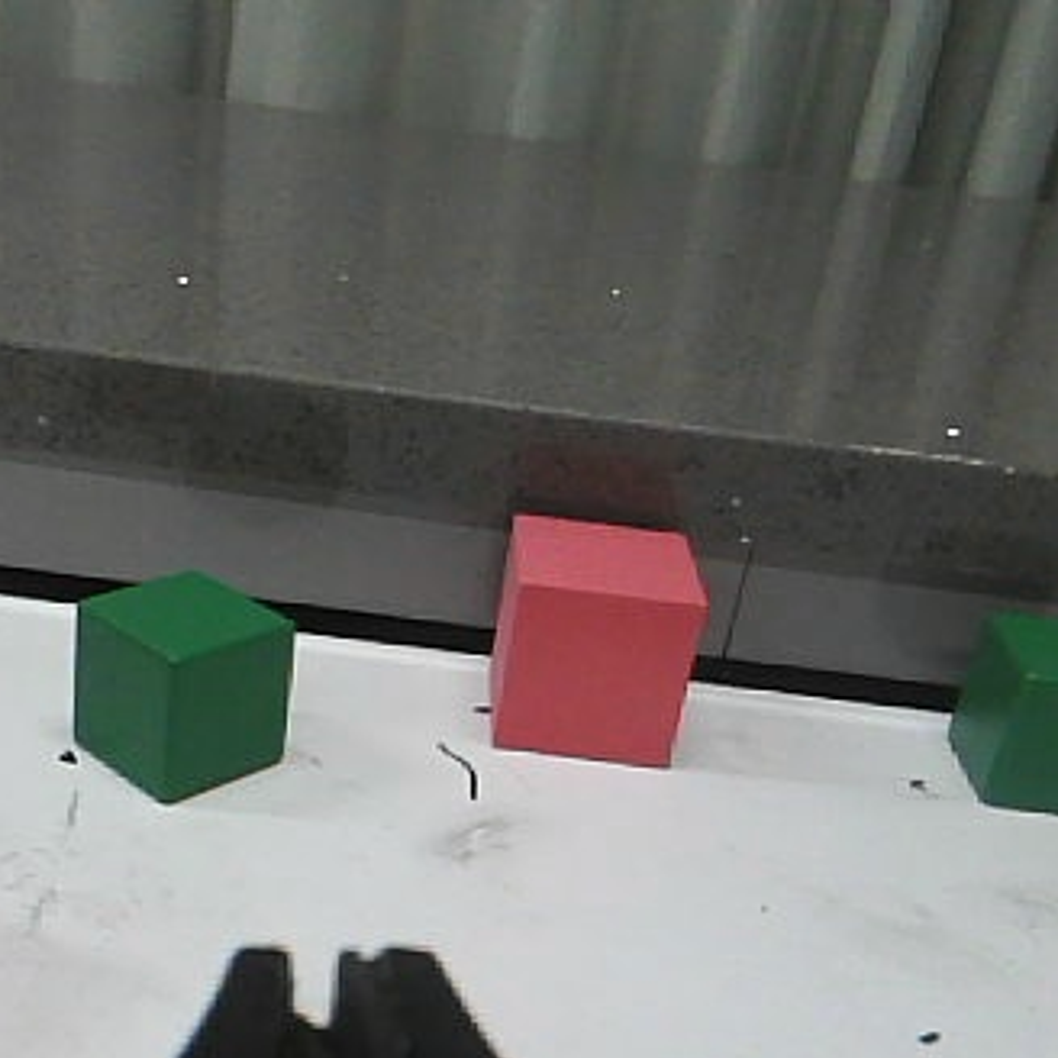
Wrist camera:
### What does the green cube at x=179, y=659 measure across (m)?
0.065 m

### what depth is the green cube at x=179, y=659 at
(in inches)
17.8 in

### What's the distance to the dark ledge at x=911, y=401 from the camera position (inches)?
23.5 in

